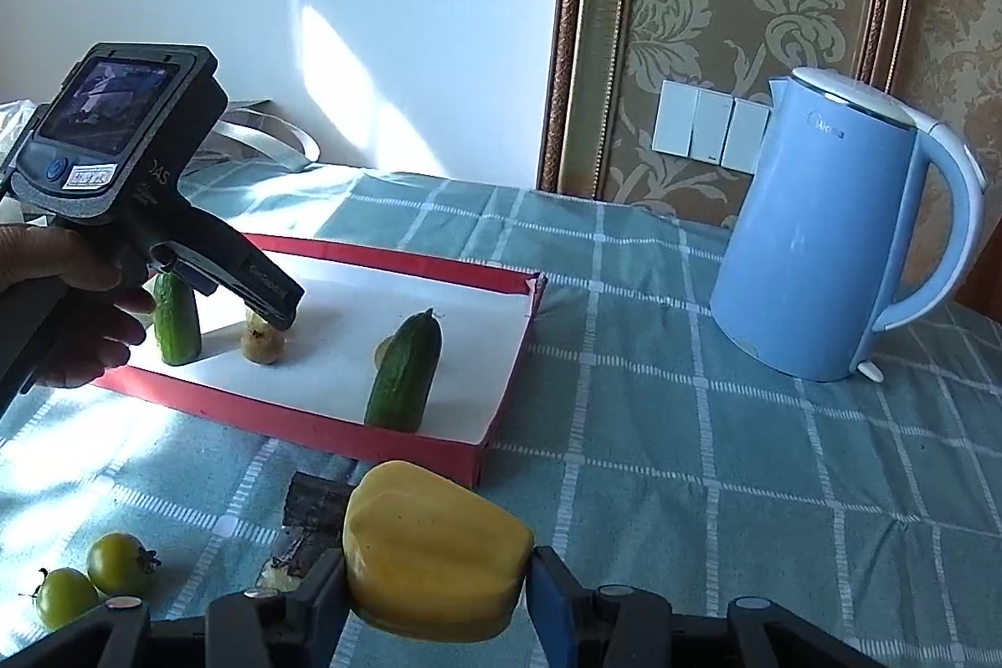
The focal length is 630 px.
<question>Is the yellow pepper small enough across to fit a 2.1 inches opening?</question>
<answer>yes</answer>
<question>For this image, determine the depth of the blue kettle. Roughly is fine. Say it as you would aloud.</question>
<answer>fifteen inches</answer>
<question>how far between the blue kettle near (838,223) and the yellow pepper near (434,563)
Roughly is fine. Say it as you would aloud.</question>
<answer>seventeen inches</answer>
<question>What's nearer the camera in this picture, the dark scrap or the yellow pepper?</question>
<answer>the yellow pepper</answer>
